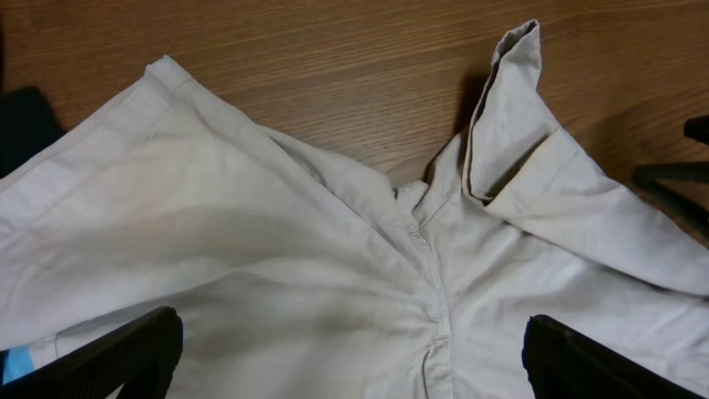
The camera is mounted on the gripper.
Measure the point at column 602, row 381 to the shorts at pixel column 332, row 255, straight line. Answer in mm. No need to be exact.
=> 234 millimeters.
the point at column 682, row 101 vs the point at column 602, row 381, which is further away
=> The point at column 682, row 101.
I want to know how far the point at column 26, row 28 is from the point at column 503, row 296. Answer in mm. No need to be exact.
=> 446 millimeters.
